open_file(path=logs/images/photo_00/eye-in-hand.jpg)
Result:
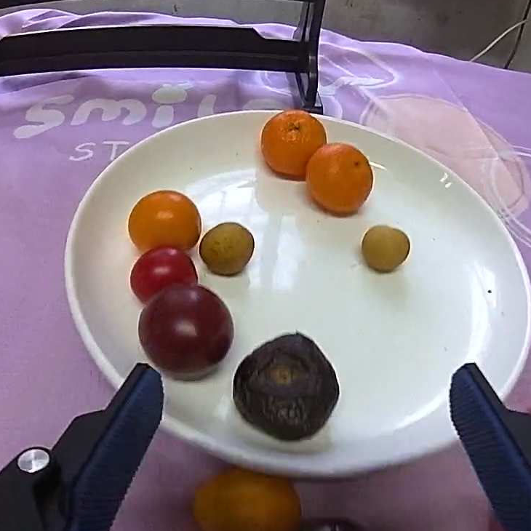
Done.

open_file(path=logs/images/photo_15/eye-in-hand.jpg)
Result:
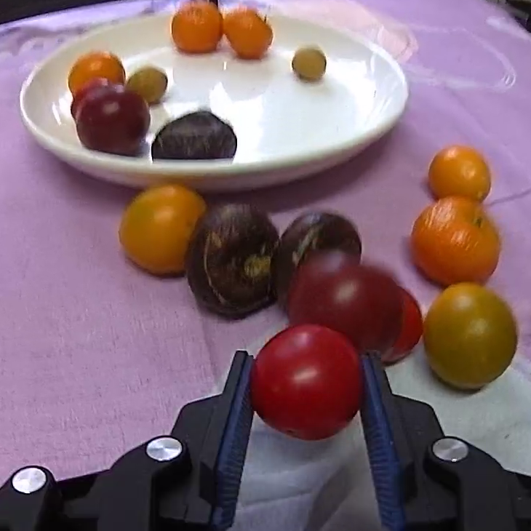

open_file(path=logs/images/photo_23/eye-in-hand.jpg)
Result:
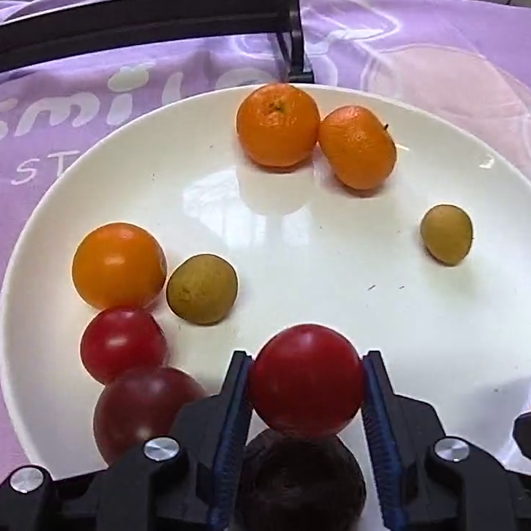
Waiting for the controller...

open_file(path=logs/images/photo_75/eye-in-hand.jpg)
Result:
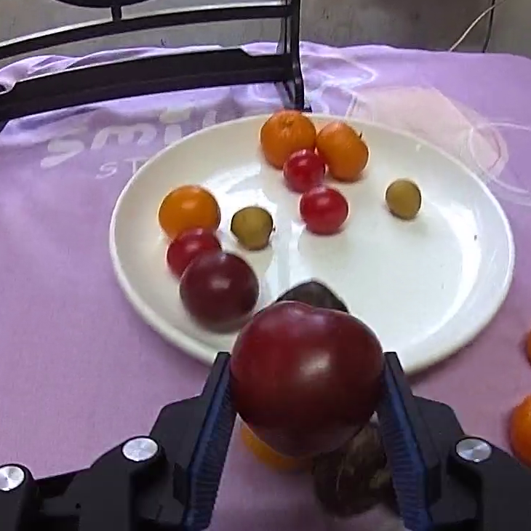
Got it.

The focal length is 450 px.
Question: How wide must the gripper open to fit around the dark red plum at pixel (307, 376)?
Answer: Around 3.6 centimetres

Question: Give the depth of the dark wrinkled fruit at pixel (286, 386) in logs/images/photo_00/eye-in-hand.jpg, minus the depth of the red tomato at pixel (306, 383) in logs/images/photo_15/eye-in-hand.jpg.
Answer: 7.1 centimetres

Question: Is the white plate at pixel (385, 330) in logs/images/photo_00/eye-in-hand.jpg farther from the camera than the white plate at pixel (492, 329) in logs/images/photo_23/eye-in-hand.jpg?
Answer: Yes

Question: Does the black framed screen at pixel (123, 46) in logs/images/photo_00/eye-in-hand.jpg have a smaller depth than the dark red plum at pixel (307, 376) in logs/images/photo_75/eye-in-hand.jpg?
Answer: No

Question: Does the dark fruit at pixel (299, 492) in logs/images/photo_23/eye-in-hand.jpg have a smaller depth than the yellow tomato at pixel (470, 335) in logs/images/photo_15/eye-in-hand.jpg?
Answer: Yes

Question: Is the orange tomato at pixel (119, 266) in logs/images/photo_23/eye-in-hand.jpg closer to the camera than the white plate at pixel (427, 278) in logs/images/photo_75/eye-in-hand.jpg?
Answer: Yes

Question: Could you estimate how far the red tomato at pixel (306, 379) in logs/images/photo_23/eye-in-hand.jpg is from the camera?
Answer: Around 10.6 centimetres

